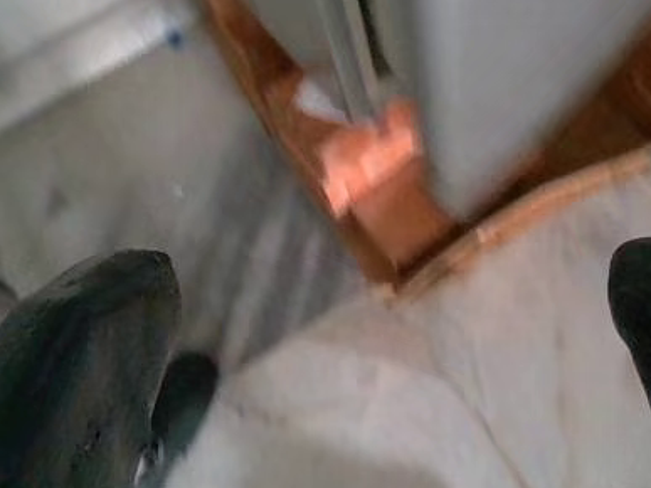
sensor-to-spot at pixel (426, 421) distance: 0.685 m
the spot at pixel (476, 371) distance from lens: 0.692 m
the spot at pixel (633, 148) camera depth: 0.717 m
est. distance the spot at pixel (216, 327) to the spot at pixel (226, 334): 0.015 m
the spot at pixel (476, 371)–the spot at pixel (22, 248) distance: 0.578 m
